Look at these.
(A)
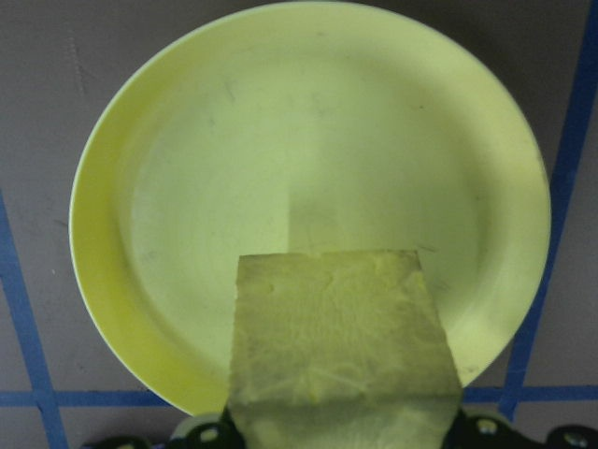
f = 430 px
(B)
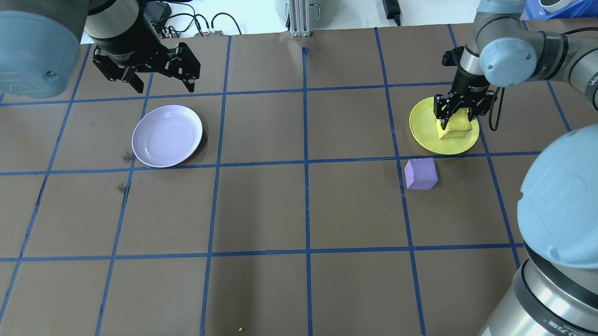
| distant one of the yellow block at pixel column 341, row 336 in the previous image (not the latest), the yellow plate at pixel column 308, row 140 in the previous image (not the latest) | yellow plate |
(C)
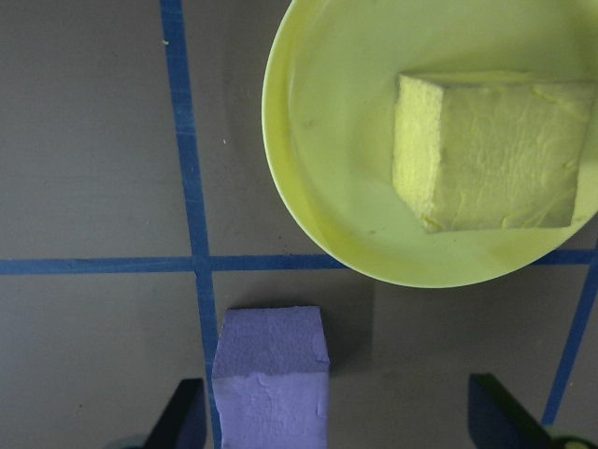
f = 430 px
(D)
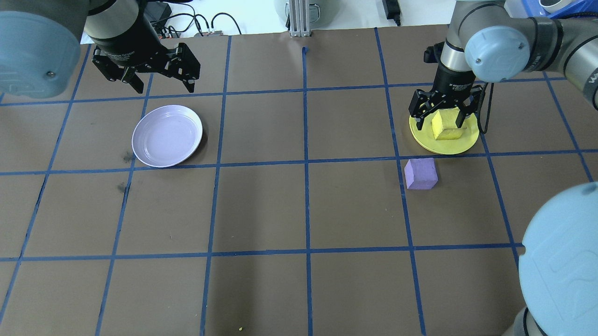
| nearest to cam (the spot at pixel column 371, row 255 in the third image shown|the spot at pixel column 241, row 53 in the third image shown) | spot at pixel column 241, row 53 in the third image shown |
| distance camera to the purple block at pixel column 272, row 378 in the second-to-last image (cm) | 21.2 |
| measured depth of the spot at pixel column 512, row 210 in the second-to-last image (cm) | 17.5 |
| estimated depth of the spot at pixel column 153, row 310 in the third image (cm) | 26.3 |
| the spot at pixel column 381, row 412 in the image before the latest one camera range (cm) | 30.4 |
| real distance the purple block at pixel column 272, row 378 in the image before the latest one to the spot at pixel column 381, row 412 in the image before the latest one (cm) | 12.8 |
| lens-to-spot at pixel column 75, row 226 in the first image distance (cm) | 16.0 |
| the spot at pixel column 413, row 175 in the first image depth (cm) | 17.5 |
